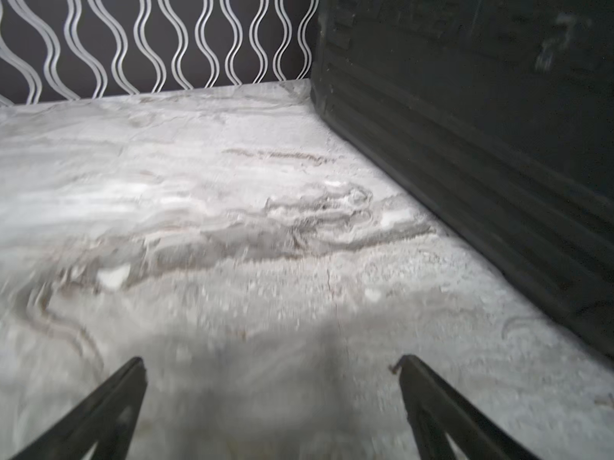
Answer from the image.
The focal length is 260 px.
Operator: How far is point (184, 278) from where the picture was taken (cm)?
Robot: The estimated depth of point (184, 278) from the camera is 16.8 centimetres.
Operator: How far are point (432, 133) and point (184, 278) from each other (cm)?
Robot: As the crow flies, point (432, 133) to point (184, 278) is 20.5 centimetres.
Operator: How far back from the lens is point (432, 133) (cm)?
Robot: The distance from the camera to point (432, 133) comes out to 20.4 centimetres.
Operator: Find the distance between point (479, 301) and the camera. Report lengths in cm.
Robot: The distance from the camera to point (479, 301) is 19.2 centimetres.
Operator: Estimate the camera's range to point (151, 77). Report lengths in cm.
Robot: The depth of point (151, 77) is 36.3 centimetres.
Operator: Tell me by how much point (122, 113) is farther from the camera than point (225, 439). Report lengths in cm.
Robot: Depth-wise, point (122, 113) exceeds point (225, 439) by 19.5 centimetres.
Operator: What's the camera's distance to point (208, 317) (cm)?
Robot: Relative to the camera, point (208, 317) sits at a depth of 15.4 centimetres.
